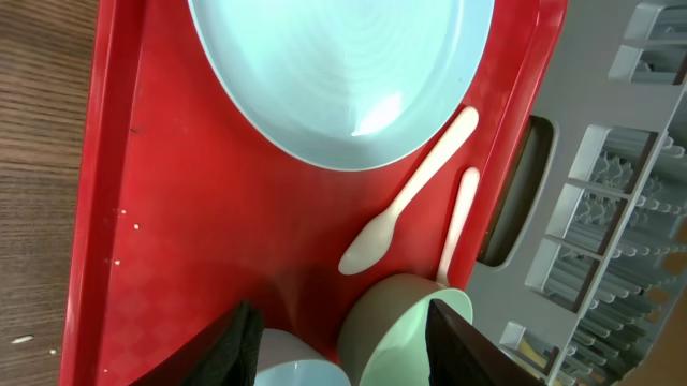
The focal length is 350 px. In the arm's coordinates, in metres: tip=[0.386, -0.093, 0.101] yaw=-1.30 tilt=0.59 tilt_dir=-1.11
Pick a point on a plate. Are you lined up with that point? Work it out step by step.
Plate: pixel (345, 73)
Where the gripper would land: (225, 195)
Offset right in the image ≈ 0.073 m
Offset up in the image ≈ 0.061 m
Image right, in the arm's axes = (cos(yaw), sin(yaw)) = (cos(-1.30), sin(-1.30)) = (0.267, -0.964)
Image up, in the arm's axes = (-sin(yaw), cos(yaw)) = (0.964, 0.267)
Move = offset right * image right + offset up * image up = 0.073 * (0.267, -0.964) + 0.061 * (0.964, 0.267) = (0.078, -0.054) m
New position = tip + move = (0.386, -0.093) + (0.078, -0.054) = (0.464, -0.147) m
Length of the move = sqrt(0.078^2 + (-0.054)^2) = 0.095 m
Lined up (within 0.02 m)? 0.095 >= 0.02, so no
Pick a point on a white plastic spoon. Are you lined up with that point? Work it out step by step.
White plastic spoon: pixel (368, 248)
Where the gripper would land: (225, 195)
Offset right in the image ≈ 0.091 m
Offset up in the image ≈ -0.054 m
Image right, in the arm's axes = (cos(yaw), sin(yaw)) = (cos(-1.30), sin(-1.30)) = (0.267, -0.964)
Image up, in the arm's axes = (-sin(yaw), cos(yaw)) = (0.964, 0.267)
Move = offset right * image right + offset up * image up = 0.091 * (0.267, -0.964) + (-0.054) * (0.964, 0.267) = (-0.028, -0.102) m
New position = tip + move = (0.386, -0.093) + (-0.028, -0.102) = (0.358, -0.195) m
Length of the move = sqrt((-0.028)^2 + (-0.102)^2) = 0.106 m
Lined up (within 0.02 m)? 0.106 >= 0.02, so no
